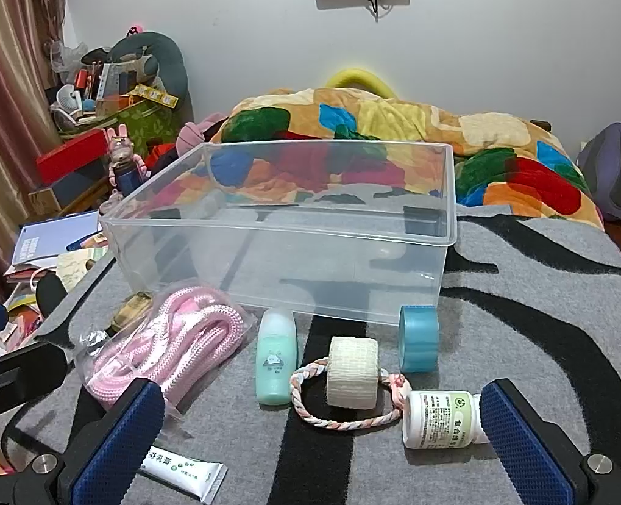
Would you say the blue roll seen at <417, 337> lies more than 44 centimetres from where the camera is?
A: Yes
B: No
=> B: No
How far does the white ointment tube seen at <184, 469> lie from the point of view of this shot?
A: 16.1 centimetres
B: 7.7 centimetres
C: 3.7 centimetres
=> A: 16.1 centimetres
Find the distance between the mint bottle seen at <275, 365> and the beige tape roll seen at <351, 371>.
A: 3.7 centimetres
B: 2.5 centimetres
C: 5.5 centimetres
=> C: 5.5 centimetres
